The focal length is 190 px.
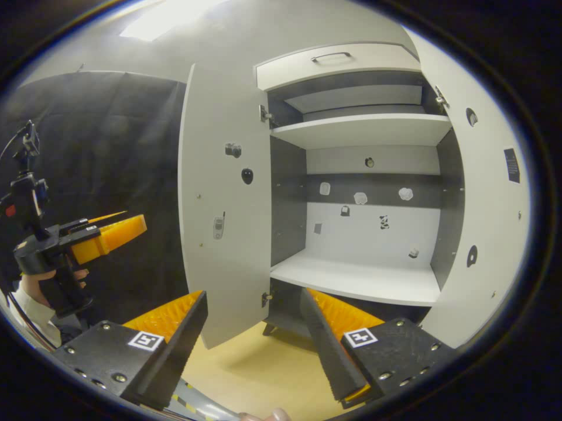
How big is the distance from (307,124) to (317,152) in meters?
0.281

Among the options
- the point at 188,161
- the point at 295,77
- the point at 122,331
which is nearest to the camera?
the point at 122,331

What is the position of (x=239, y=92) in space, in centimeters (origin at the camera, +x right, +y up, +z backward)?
(-9.1, 34.2, -37.9)

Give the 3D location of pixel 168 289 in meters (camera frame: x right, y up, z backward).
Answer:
(-0.598, -0.499, -0.805)

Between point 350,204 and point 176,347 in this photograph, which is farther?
point 350,204

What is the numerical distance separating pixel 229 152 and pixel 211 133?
0.205 feet

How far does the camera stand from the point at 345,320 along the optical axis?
0.093 m

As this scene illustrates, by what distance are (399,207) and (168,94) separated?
1170 millimetres

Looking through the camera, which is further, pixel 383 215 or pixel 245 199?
pixel 383 215

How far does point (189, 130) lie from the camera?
286 mm

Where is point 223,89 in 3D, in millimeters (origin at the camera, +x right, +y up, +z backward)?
(-119, 326, -340)

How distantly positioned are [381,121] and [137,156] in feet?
2.917

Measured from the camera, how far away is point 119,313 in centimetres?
55.4

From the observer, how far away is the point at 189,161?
0.964ft

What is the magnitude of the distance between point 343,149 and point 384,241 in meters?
0.403

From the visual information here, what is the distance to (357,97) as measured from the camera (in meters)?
0.477

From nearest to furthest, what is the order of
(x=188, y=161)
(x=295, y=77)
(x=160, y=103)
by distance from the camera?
(x=188, y=161) < (x=295, y=77) < (x=160, y=103)

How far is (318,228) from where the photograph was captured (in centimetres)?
74.4

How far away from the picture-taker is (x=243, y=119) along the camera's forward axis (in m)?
0.400

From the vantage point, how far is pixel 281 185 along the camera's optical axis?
0.580 meters

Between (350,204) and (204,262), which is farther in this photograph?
(350,204)

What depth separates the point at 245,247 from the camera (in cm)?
42.6

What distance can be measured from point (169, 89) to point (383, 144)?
40.45 inches
